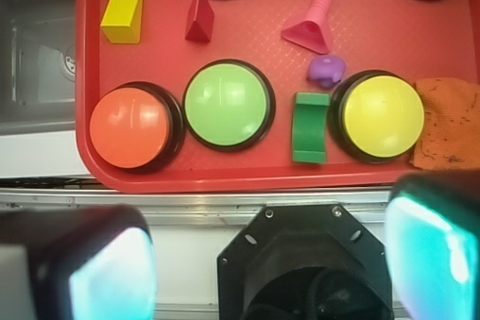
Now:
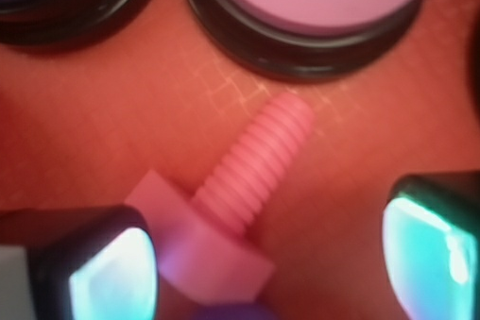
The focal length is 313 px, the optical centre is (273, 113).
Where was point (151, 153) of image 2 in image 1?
[277, 22]
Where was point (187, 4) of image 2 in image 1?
out of view
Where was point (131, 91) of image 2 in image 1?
[264, 3]
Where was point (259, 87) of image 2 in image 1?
out of view
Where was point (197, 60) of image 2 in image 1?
out of view
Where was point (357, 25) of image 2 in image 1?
out of view
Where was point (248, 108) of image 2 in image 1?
out of view
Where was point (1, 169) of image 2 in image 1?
[223, 41]
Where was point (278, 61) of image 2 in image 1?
out of view
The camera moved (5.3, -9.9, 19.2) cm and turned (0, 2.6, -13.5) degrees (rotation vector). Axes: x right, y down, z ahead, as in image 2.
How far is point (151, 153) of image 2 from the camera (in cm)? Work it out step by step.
In image 1: (277, 22)
Lens distortion: small
With the camera's turn undone = (277, 22) rotated by (0, -2.6, 13.5) degrees = (284, 24)
Parallax in x = 284 - 151 = 133 px
Pixels from centre = 284 - 273 = 11 px
Depth = (focal length × move right - pixels from centre × move ahead) / parallax = (313 × 5.3 - 11 × 19.2) / 133 = (1658.9 - 211.2) / 133 = 1447.7 / 133 = 10.9 cm
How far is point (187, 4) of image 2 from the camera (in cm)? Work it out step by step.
In image 1: out of view, so can't triangulate
Depth ≈ 11.1 cm
